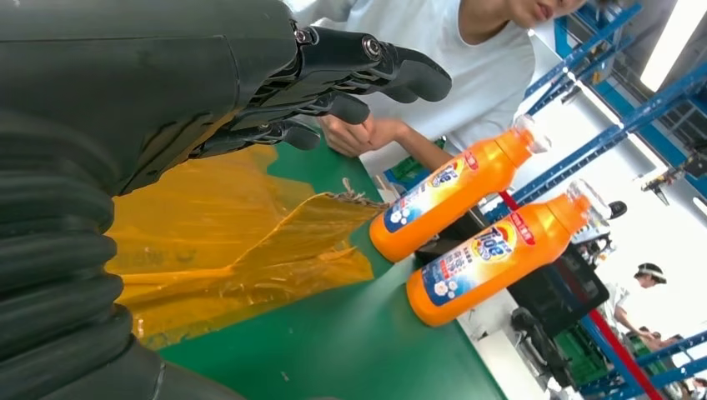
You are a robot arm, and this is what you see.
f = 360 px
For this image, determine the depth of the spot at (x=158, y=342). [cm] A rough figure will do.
approx. 24 centimeters
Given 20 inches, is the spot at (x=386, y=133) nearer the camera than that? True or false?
false
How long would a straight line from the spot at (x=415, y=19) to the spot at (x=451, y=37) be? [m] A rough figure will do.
approx. 0.09 meters
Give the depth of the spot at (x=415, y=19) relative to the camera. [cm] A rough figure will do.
approx. 77 centimeters
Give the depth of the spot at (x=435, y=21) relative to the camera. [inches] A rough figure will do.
approx. 30 inches
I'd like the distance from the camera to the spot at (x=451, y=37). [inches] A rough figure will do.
approx. 30 inches
